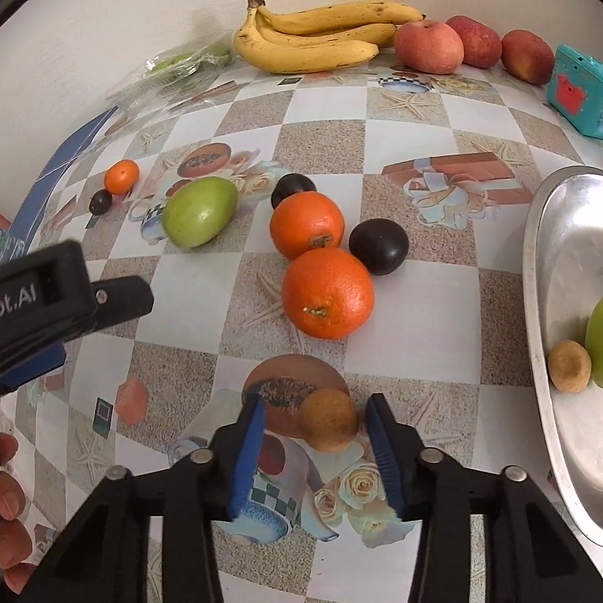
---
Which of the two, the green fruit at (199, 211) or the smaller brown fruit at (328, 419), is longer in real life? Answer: green fruit
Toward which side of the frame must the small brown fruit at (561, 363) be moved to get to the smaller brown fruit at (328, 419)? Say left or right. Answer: left
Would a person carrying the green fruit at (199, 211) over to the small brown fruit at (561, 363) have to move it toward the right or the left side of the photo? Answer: right
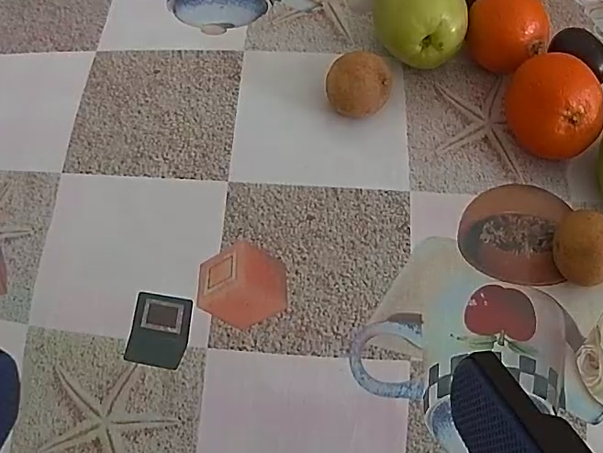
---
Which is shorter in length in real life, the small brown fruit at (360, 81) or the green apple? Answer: small brown fruit
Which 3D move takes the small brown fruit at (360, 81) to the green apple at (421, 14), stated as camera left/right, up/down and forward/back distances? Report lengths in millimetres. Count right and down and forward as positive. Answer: (+23, -25, -6)
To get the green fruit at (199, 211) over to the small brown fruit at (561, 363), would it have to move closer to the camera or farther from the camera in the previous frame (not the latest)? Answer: closer
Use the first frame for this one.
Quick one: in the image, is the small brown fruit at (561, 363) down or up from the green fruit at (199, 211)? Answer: down
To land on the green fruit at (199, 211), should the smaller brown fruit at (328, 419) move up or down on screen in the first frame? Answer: up
